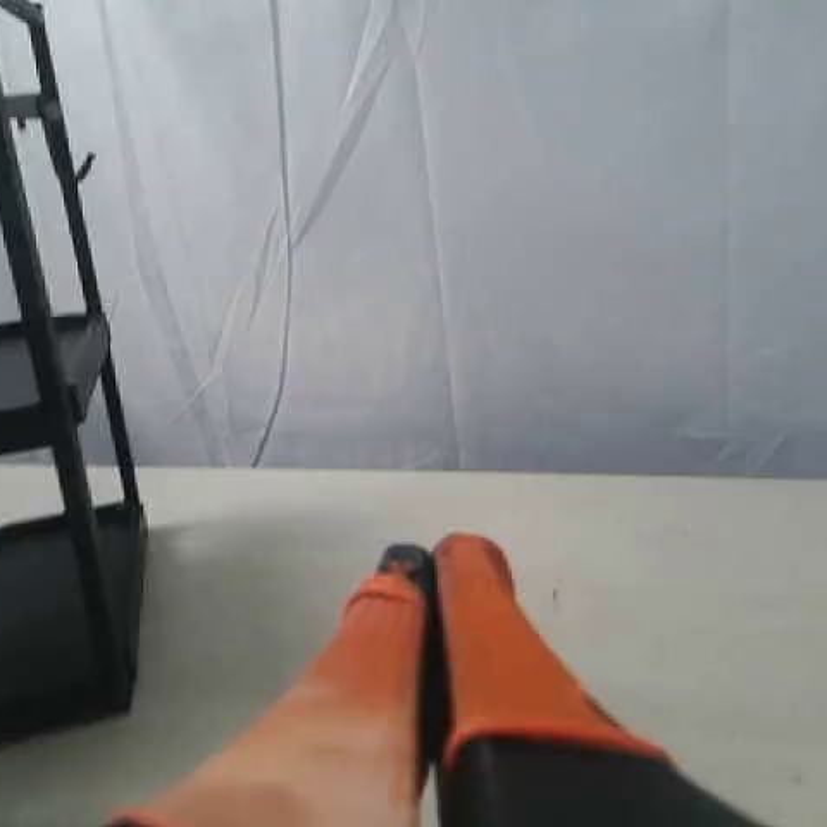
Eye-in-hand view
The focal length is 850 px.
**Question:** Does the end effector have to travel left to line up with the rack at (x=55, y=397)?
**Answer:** yes

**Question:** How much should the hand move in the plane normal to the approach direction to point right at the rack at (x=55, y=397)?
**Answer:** Left 7.4 in, down 3.4 in.

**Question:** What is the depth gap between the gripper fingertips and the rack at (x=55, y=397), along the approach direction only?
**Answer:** Approx. 11.7 in.

